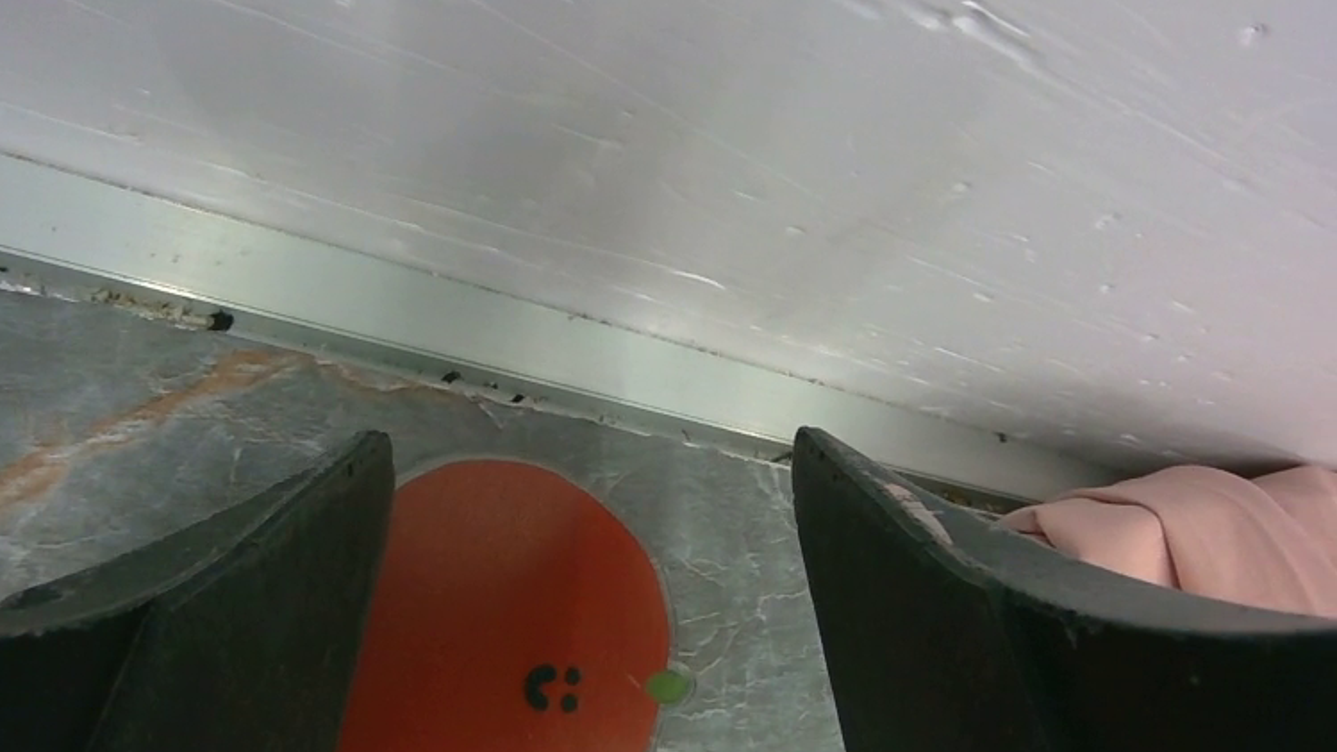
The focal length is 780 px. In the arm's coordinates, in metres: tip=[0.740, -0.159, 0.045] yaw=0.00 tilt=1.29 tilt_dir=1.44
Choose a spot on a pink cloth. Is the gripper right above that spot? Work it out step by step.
Pink cloth: pixel (1207, 533)
Where the gripper would land: (546, 473)
Error right in the image ≈ 0.143 m
Error up in the image ≈ -0.013 m
Image right, in the arm's axes = (cos(yaw), sin(yaw)) = (cos(0.00), sin(0.00)) = (1.000, 0.000)
Image up, in the arm's axes = (-sin(yaw), cos(yaw)) = (0.000, 1.000)
Move = error right × image right + error up × image up = 0.143 × (1.000, 0.000) + (-0.013) × (0.000, 1.000) = (0.143, -0.013) m
Goal = tip + move = (0.740, -0.159) + (0.143, -0.013) = (0.883, -0.172) m
Length of the move = √(0.143² + (-0.013)²) = 0.144 m
Lined up (within 0.02 m)? 0.144 ≥ 0.02, so no
